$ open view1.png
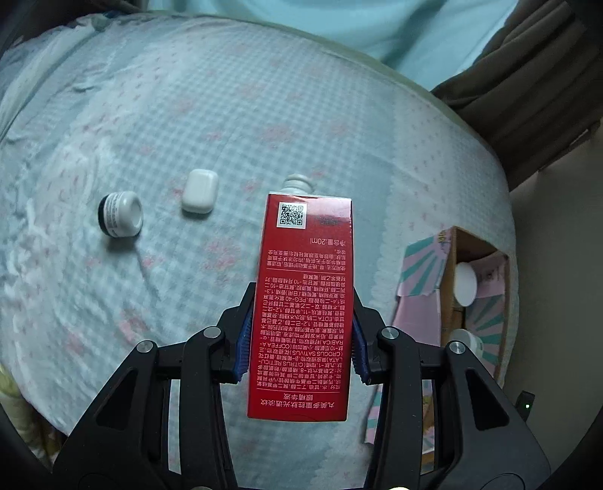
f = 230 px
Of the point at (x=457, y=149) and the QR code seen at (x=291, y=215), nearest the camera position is the QR code seen at (x=291, y=215).
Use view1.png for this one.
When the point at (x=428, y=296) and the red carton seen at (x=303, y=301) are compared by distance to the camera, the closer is the red carton seen at (x=303, y=301).
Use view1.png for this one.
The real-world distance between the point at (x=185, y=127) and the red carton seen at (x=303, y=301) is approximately thirty-four centimetres.
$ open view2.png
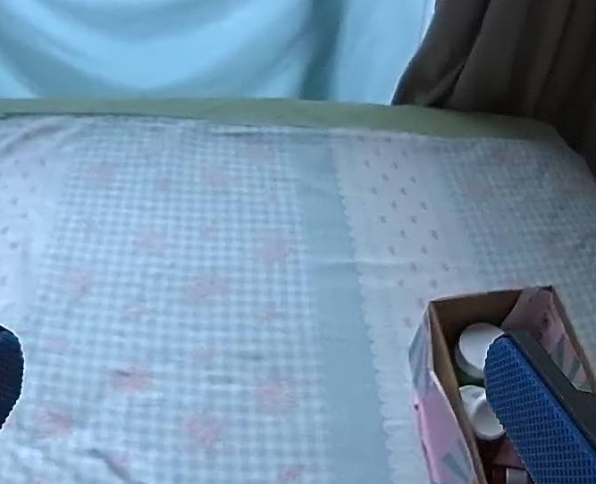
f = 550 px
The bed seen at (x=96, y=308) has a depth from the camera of sixty-seven centimetres.
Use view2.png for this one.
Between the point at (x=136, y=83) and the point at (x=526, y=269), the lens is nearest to the point at (x=526, y=269).
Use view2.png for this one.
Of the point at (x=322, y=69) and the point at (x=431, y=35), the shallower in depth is the point at (x=431, y=35).
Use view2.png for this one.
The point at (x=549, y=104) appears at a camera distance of one hundred ten centimetres.
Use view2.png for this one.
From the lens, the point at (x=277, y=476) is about fifty-six centimetres away.
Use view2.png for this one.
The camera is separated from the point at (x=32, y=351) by sixty-one centimetres.
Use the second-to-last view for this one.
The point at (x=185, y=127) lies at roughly thirty centimetres from the camera.
